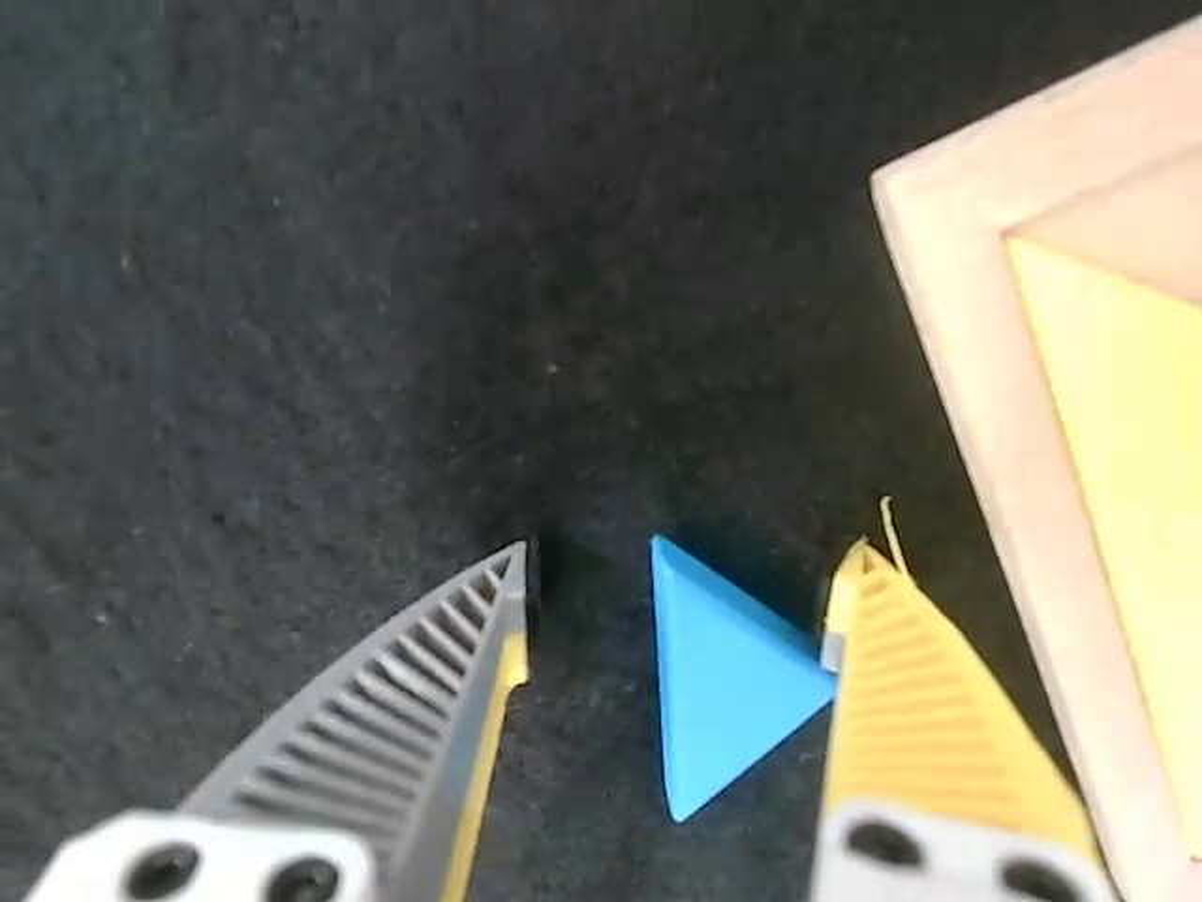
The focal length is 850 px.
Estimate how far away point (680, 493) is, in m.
0.110
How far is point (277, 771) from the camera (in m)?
0.083
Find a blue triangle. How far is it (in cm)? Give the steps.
Pixel: (744, 681)
Opposite edges: (660, 678), (821, 669)
Size in pixels = √((821 − 660)² + (678 − 669)²) = 161 px
Real size ≈ 2.1 cm
Distance from the camera = focal length × real size / size in pixels = 850 × 2.1 / 161 = 11.1 cm
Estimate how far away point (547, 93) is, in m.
0.091
